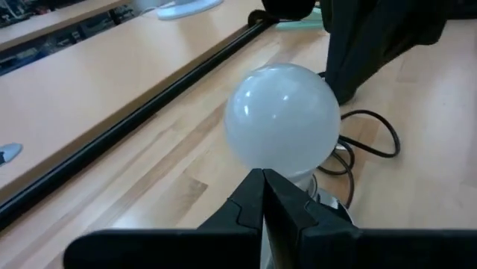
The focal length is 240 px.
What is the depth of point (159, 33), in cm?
80.7
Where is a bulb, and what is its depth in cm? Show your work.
Position in the image: (283, 112)
Opposite edges: (227, 102), (338, 137)
Apparent size = √((338 - 227)² + (137 - 102)²) = 116 px
Physical size ≈ 5.6 cm
Distance = focal length × physical size / apparent size = 240 × 5.6 / 116 = 11.6 cm
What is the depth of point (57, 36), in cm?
129.8
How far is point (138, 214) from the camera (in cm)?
26.2
